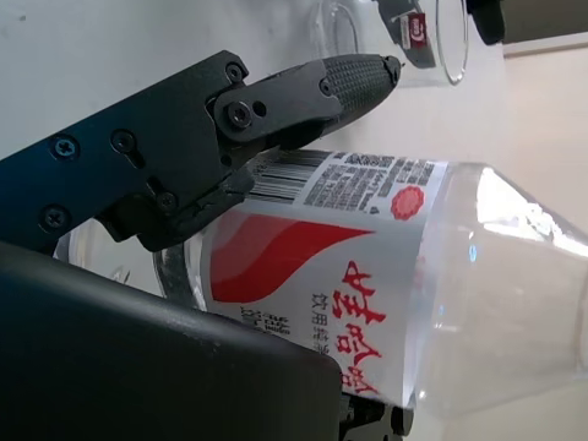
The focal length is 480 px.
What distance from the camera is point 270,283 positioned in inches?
3.87

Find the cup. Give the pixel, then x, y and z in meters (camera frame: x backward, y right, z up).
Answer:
(398, 22), at (-0.292, 0.063, 0.120)

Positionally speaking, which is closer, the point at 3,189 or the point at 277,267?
the point at 3,189

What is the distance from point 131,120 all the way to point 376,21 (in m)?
0.257

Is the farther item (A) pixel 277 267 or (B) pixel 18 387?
(A) pixel 277 267

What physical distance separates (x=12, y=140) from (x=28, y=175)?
111 millimetres

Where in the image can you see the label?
(312,275)

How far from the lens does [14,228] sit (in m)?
0.070

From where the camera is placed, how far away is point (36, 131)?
0.562ft

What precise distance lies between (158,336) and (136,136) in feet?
0.115

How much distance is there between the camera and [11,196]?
7.0 centimetres

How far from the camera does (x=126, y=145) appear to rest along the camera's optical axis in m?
0.080

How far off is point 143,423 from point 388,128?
0.376 meters

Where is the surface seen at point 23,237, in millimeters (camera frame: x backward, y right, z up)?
(-70, -39, -2)

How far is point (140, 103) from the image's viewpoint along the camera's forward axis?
0.265ft

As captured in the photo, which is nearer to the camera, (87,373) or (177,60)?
(87,373)

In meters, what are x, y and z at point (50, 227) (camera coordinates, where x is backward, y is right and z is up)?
(-0.073, -0.036, -0.001)

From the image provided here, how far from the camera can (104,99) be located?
0.637 feet

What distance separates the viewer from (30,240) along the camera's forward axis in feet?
0.233
